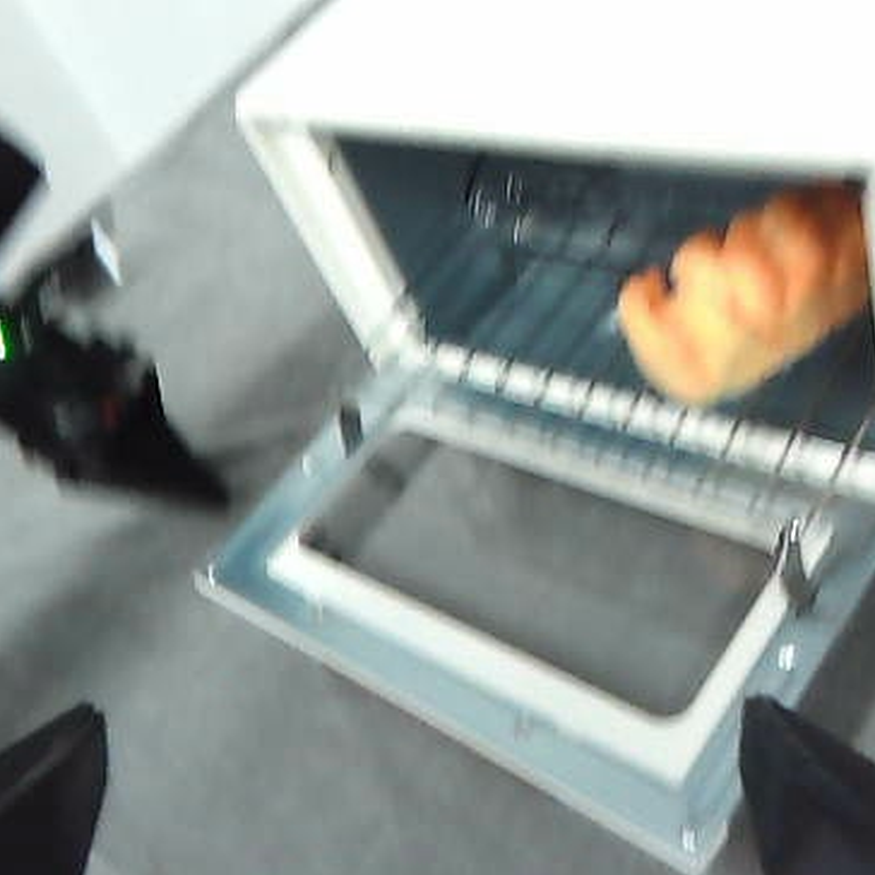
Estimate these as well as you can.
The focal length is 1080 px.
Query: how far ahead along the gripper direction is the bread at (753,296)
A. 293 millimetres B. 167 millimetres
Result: A.
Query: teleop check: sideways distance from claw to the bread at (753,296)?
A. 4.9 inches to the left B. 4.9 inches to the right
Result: B.
